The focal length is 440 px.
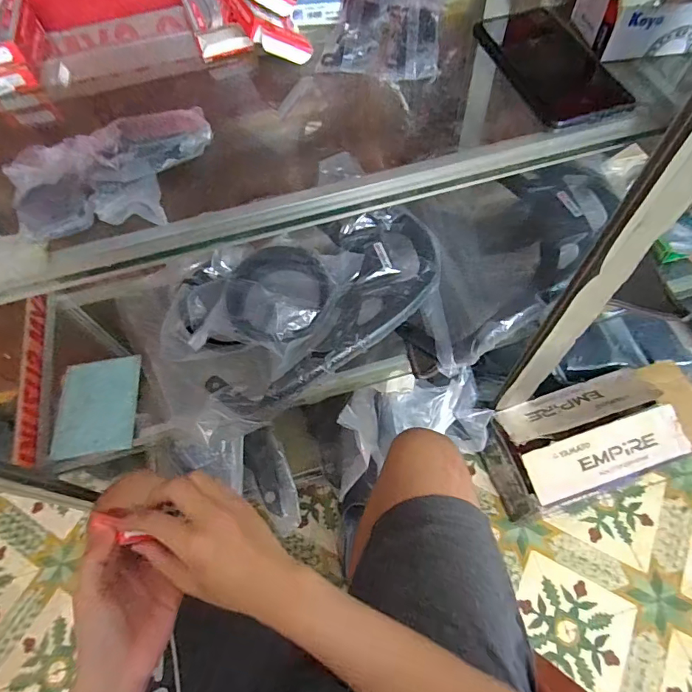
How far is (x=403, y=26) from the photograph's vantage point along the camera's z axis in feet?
1.36

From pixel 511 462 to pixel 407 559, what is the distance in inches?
17.18

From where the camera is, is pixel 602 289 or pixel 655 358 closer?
pixel 602 289

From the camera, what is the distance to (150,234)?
347mm

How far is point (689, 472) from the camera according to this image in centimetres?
100.1

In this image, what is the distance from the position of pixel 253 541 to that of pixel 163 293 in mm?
526

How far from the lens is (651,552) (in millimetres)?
931

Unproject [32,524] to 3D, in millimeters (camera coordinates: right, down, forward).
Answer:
(-721, 411, 1046)

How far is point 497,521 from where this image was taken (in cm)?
98.5

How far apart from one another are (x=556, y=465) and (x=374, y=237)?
53.7 centimetres

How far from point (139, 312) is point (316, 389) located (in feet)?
1.12

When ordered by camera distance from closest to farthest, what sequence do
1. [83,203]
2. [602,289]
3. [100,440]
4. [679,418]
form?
[83,203] < [602,289] < [100,440] < [679,418]

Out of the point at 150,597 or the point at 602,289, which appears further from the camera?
the point at 602,289

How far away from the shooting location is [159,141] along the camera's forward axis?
1.186 feet

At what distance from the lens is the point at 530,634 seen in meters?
0.88

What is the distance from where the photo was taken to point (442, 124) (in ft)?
2.39

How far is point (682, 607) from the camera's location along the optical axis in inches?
35.00

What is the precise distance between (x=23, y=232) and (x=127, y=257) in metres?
0.08

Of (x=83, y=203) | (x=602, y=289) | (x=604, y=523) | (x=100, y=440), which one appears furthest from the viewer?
(x=604, y=523)

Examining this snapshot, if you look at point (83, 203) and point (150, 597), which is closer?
point (83, 203)

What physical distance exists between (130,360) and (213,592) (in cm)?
45.3

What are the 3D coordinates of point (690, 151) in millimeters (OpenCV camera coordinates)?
(278, -157, 350)

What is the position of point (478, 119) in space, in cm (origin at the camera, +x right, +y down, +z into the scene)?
(21.5, -36.7, 70.6)
